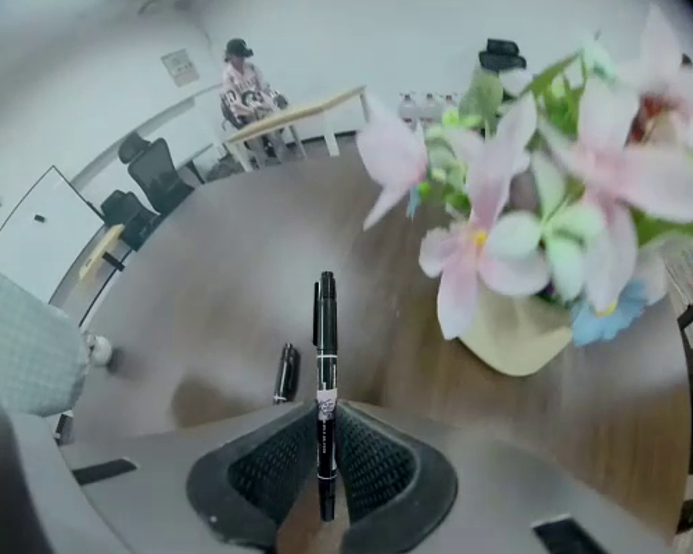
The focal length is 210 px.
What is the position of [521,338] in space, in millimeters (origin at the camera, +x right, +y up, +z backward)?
(138, -44, -134)

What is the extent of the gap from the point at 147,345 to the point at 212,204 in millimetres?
410

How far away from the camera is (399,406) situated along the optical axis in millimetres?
145

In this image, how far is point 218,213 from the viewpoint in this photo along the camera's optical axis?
44.4 cm

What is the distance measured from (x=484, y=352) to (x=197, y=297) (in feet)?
1.200

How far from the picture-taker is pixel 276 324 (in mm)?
215

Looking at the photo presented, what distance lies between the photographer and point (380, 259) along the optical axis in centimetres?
24.2

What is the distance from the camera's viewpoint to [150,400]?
0.585 feet

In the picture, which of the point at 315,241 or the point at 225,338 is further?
the point at 315,241

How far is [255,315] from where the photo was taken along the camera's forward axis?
0.752ft

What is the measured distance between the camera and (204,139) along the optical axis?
8.744 feet

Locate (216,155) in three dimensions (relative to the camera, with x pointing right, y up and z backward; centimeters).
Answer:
(-210.9, 210.0, -293.5)

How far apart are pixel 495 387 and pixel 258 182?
597 millimetres

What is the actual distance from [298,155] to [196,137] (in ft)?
5.689

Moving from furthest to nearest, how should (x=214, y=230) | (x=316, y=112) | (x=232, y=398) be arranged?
(x=316, y=112), (x=214, y=230), (x=232, y=398)

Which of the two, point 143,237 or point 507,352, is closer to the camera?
point 507,352

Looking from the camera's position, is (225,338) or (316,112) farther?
(316,112)

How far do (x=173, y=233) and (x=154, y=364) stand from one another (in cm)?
41.7

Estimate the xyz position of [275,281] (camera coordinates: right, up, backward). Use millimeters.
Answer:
(-90, -5, -256)

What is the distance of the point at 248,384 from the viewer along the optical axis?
6.95 inches

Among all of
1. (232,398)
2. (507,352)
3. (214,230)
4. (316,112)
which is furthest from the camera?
(316,112)

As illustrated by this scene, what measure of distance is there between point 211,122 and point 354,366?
13.931 feet

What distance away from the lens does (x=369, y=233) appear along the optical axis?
274 millimetres
